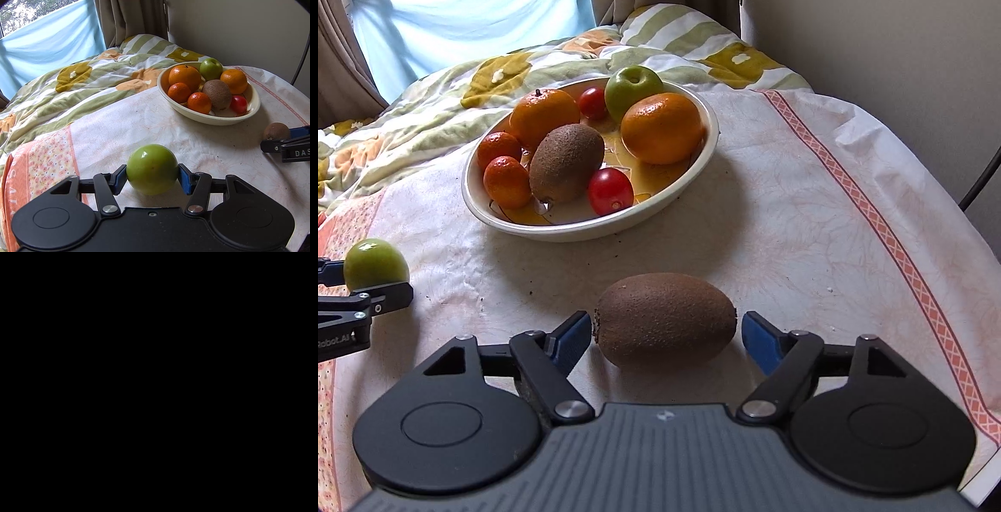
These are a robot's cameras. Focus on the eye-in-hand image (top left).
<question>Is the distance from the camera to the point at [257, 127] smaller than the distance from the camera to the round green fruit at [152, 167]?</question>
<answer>No</answer>
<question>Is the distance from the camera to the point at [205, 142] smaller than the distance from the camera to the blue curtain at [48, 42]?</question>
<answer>Yes</answer>
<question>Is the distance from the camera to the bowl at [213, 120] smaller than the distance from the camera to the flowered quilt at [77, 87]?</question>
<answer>Yes</answer>
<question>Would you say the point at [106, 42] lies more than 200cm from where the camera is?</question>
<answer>No</answer>
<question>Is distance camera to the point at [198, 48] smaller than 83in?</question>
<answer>Yes</answer>
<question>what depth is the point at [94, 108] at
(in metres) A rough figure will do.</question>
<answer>0.55</answer>
